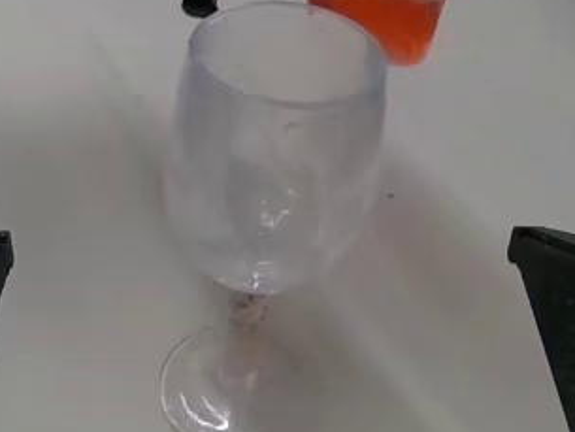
Is it the orange-red drink at (396, 19) or the surface at (376, 102) that's farther from the camera? The orange-red drink at (396, 19).
Give the 3D distance separating the orange-red drink at (396, 19) and the surface at (114, 38). 0.282 m.
Estimate depth: the surface at (538, 310). 0.104 m.
Estimate the camera's range to the surface at (68, 27). 0.513 m.
Need depth of the surface at (114, 38) from the camera. 0.512 m.
Which has the larger depth value, the surface at (136, 349) or the surface at (187, 212)? The surface at (136, 349).
I'd like the distance from the camera to the surface at (306, 323). 0.355 m.
